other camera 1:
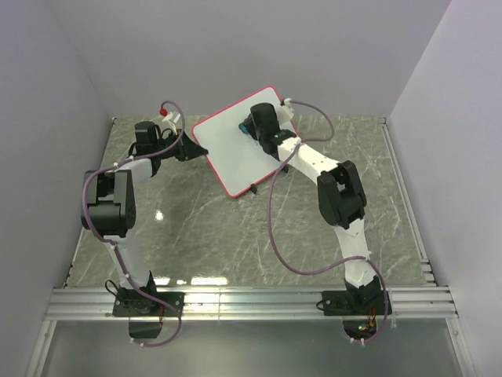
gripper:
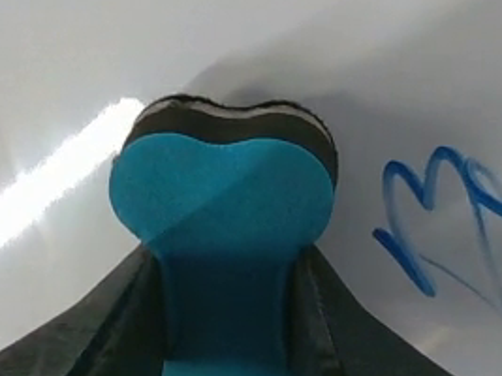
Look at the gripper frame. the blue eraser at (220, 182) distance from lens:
13 cm
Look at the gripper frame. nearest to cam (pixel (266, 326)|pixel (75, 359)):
pixel (75, 359)
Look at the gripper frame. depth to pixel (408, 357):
9 cm
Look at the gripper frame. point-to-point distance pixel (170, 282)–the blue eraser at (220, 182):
2 cm
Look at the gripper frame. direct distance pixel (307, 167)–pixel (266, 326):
3 cm
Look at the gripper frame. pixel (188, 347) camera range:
14 cm
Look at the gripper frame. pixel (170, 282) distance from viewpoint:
13 cm
